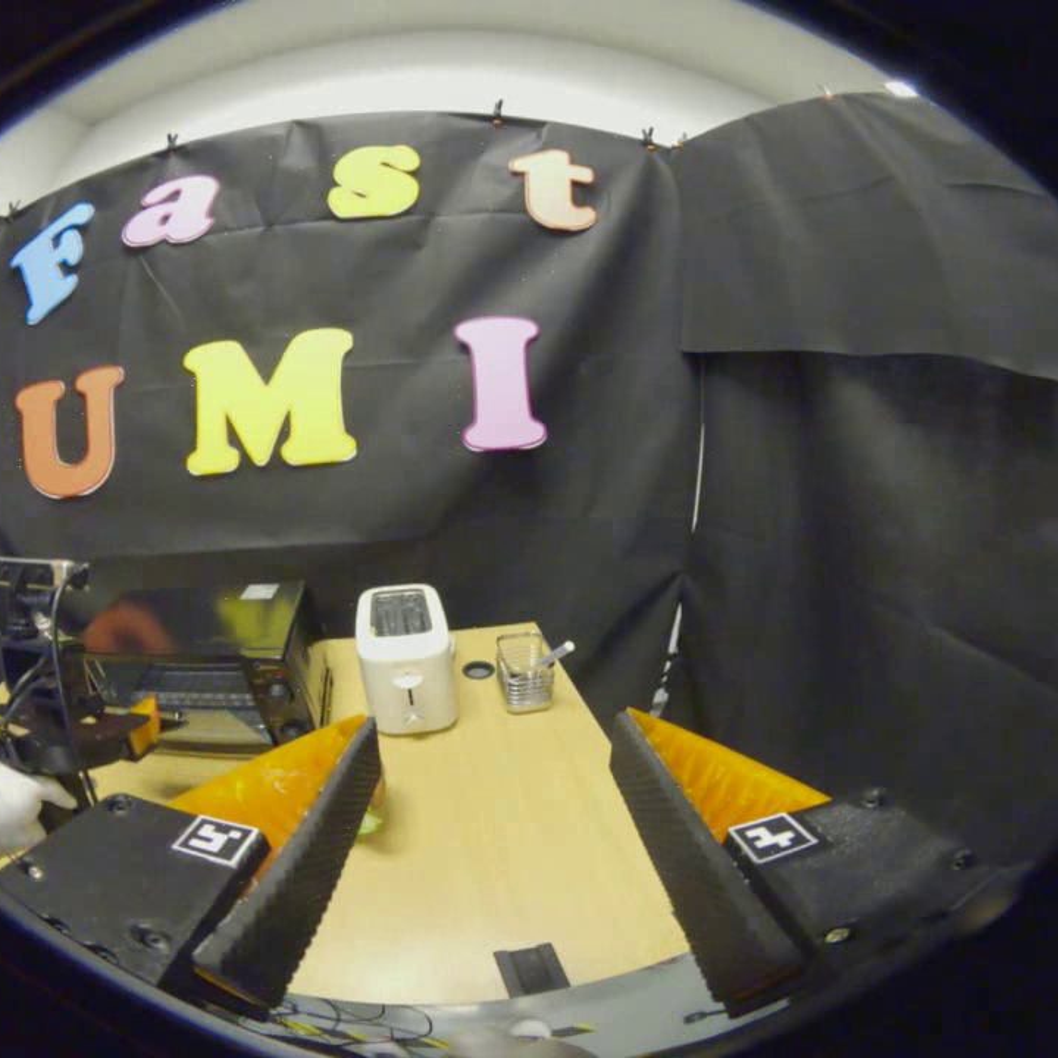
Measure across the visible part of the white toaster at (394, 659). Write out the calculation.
True size ≈ 11.7 cm
Edge pixels: (360, 662), (452, 656)
Apparent size = √((452 - 360)² + (662 - 656)²) = 92 px
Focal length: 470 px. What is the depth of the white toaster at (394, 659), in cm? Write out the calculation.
Depth = focal length · true size / apparent size = 470 · 11.7 / 92 = 59.8 cm
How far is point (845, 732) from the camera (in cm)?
54.4
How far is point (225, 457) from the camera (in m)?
0.843
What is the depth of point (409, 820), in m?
0.454
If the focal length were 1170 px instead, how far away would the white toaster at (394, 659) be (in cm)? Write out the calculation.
Depth = focal length · true size / apparent size = 1170 · 11.7 / 92 = 148.8 cm
